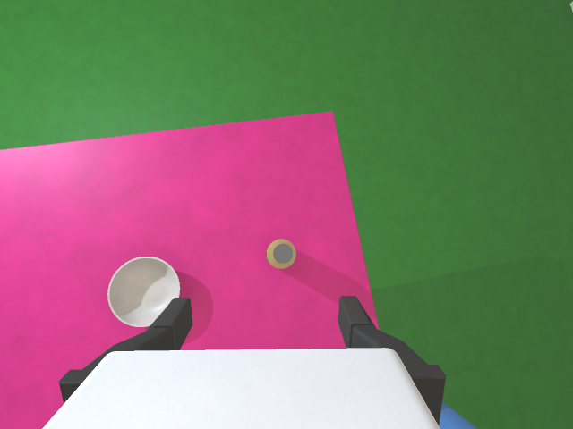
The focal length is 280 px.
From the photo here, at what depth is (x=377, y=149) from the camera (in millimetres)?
1342

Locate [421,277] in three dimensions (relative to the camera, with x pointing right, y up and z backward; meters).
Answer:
(0.617, -0.289, -1.266)

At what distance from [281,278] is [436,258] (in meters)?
1.05

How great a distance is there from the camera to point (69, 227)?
0.49 meters

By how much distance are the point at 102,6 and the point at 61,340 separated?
155.4 cm

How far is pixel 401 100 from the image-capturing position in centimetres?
139.7

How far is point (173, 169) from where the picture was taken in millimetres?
528

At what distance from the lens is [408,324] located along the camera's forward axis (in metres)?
1.23

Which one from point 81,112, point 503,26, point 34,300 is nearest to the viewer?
point 34,300

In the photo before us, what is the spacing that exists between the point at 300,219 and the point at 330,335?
223 mm

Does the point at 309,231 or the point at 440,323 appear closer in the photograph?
the point at 309,231

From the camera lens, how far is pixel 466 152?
1.39m

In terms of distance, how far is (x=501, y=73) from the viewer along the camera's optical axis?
1.48m

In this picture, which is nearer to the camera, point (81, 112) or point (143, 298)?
point (143, 298)

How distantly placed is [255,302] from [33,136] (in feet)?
4.38

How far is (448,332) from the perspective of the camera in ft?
4.06

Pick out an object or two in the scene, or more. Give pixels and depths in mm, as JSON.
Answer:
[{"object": "bowl", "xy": [142, 290], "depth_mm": 486}, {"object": "bottle", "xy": [280, 254], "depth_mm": 421}]

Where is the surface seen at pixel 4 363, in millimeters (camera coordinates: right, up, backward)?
(-460, -244, -452)
